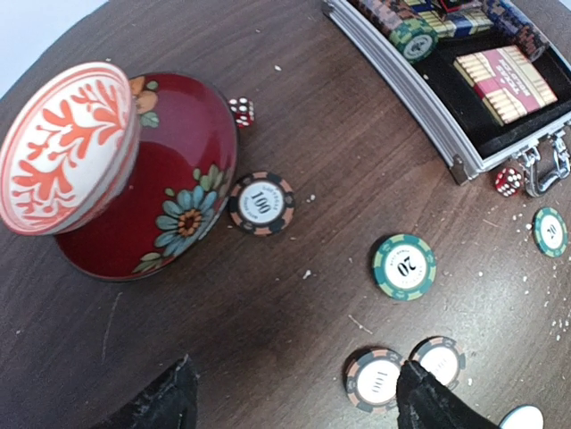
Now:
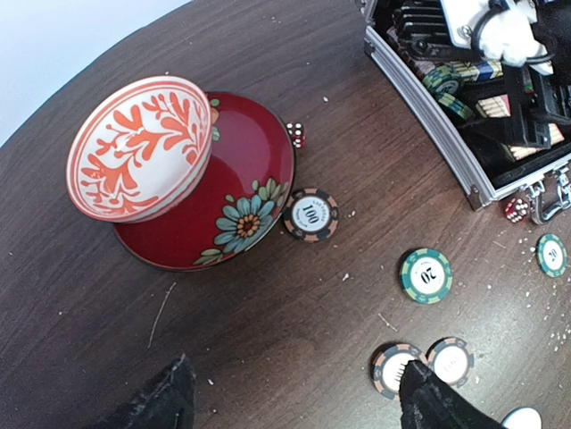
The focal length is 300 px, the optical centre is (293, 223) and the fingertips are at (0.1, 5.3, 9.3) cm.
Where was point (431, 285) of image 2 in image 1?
[411, 278]
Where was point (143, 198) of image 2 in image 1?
[77, 202]
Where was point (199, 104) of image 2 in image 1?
[124, 89]
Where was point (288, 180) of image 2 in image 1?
[231, 166]
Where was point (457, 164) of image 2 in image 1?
[436, 131]
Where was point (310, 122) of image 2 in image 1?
[259, 96]
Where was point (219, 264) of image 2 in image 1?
[159, 270]
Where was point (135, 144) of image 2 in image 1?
[68, 142]
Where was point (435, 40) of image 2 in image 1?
out of view
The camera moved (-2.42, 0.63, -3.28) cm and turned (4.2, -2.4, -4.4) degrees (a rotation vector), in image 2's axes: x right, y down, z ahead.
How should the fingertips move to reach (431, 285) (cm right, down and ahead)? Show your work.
In image 1: (411, 278)
Lens distortion: too large to triangulate
Depth by eye: about 19.5 cm
Right of the camera: about 9.8 cm
Down from the camera: about 4.4 cm
Offset = (right, down, depth) - fingertips = (9.8, 4.4, 19.5) - (0.1, 5.3, 9.3) = (9.7, -0.9, 10.2) cm
If I closed now, would that point be between the fingertips? no
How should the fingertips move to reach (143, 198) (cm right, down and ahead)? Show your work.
In image 1: (77, 202)
Lens distortion: too large to triangulate
Depth by eye: about 20.6 cm
Right of the camera: about -11.3 cm
Down from the camera: about -1.8 cm
Offset = (right, down, depth) - fingertips = (-11.3, -1.8, 20.6) - (0.1, 5.3, 9.3) = (-11.4, -7.1, 11.3) cm
If I closed now, would that point be between the fingertips? no
